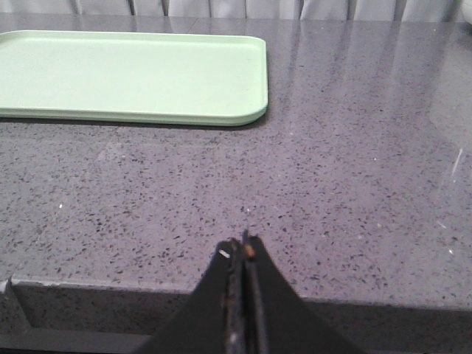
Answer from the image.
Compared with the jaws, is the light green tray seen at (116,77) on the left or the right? left
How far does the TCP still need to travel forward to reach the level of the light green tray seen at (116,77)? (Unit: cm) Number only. 31.2
